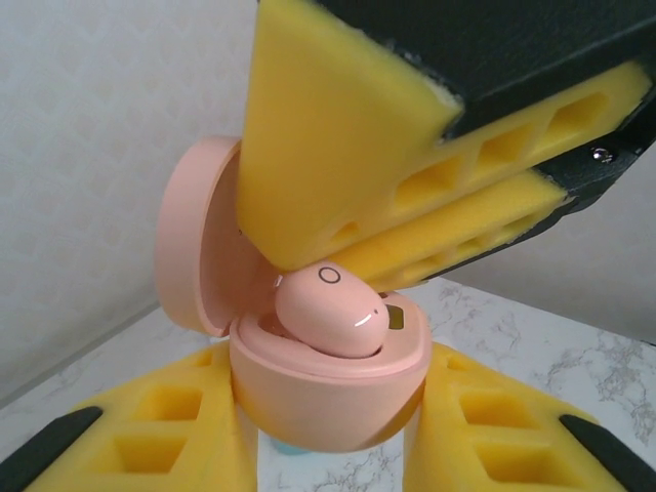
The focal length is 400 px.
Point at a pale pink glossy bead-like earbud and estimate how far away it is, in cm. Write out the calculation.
Location: (333, 314)
Edges: (282, 279), (382, 343)
Apparent size = √((382 − 282)² + (343 − 279)²) = 119 px
Physical size ≈ 2.0 cm
Depth = focal length × physical size / apparent size = 400 × 2.0 / 119 = 6.7 cm
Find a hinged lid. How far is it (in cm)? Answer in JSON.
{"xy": [196, 246], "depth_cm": 6.2}
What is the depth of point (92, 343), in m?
0.523
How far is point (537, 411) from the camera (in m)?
0.061
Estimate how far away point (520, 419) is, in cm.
6.3
